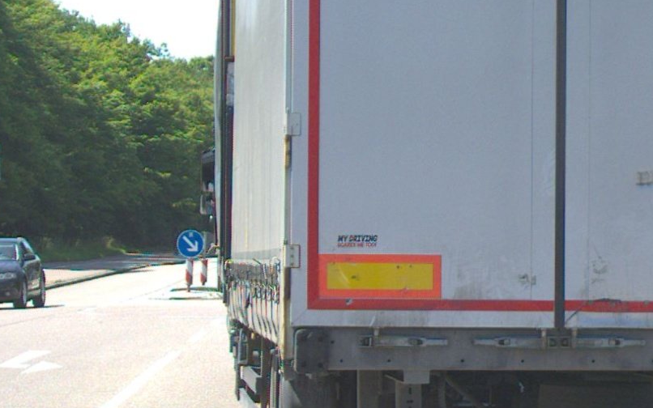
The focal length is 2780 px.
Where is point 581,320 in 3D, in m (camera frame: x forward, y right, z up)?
(12.42, 1.14, -0.52)

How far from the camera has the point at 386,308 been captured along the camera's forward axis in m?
12.3

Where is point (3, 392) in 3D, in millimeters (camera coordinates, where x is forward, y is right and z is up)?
(24524, -2851, -1651)

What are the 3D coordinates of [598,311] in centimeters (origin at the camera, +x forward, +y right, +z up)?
(1235, 121, -48)

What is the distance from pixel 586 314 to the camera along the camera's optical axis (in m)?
12.2

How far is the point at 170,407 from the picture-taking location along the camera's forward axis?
22.8 meters

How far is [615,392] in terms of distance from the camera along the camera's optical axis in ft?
45.6

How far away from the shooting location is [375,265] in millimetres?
12324

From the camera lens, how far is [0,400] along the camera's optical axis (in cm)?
2319

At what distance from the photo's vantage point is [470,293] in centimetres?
1233

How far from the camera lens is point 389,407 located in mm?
15082

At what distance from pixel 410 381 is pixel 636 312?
130cm

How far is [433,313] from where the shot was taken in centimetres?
1221
